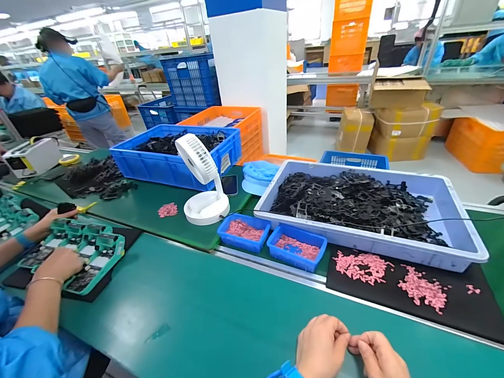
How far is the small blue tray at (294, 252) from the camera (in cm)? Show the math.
Opposite edges: (269, 237), (323, 256)
Actual size ≈ 16.5 cm
Size in the image = √((323 − 269)² + (256 − 237)²) = 57 px
Focal length ≈ 220 px
Distance from the camera = focal length × actual size ÷ size in the image = 220 × 16.5 ÷ 57 = 63.7 cm
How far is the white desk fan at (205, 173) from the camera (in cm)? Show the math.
Opposite edges: (192, 133), (204, 225)
Actual size ≈ 31.2 cm
Size in the image = √((204 − 192)² + (225 − 133)²) = 93 px
Distance from the camera = focal length × actual size ÷ size in the image = 220 × 31.2 ÷ 93 = 73.8 cm
